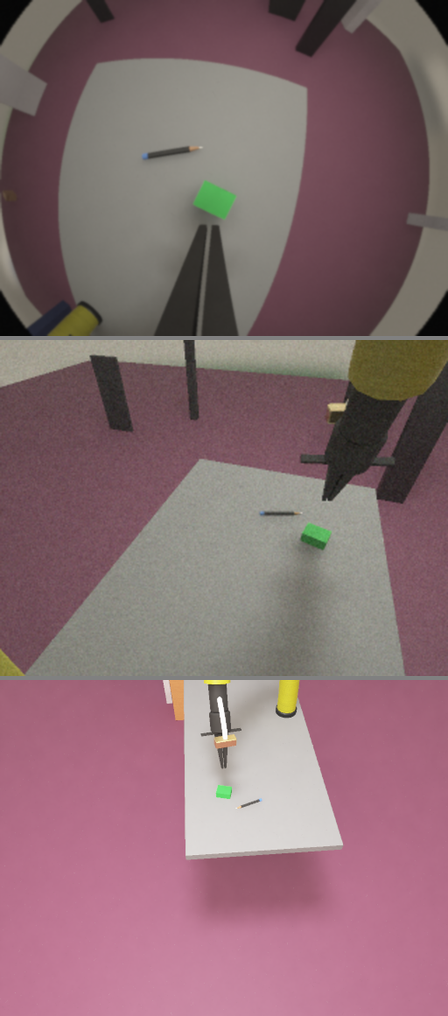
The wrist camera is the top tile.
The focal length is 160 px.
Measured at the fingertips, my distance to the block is 3.7 in.
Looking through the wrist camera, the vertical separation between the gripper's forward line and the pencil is 1.3 in up.
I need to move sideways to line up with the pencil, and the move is 2.9 in left.
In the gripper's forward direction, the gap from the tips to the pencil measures 5.0 in.
